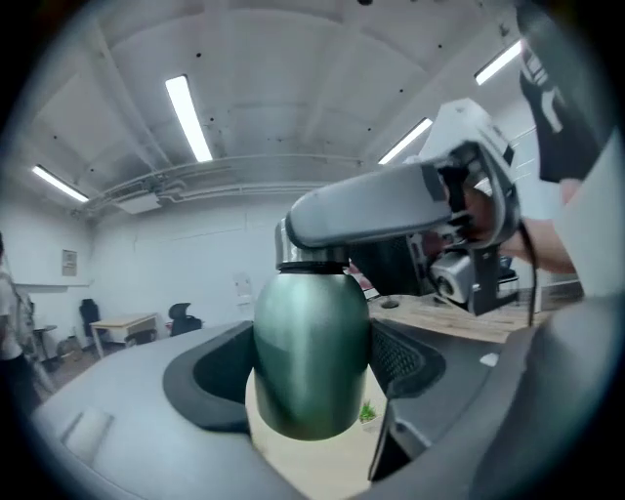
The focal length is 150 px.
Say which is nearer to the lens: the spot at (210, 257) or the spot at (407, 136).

the spot at (407, 136)

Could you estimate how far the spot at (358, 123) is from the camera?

7.9ft

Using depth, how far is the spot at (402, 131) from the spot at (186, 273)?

18.0ft

